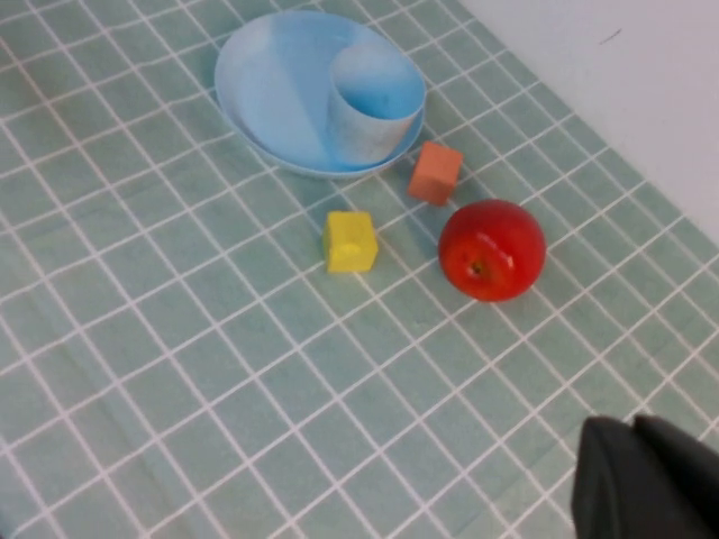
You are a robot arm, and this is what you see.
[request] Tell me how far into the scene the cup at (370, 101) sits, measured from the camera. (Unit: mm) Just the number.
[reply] 589
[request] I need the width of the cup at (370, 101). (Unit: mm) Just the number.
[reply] 78
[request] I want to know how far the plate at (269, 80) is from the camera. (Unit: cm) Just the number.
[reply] 61.7
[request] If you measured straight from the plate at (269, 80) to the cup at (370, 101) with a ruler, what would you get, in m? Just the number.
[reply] 0.098
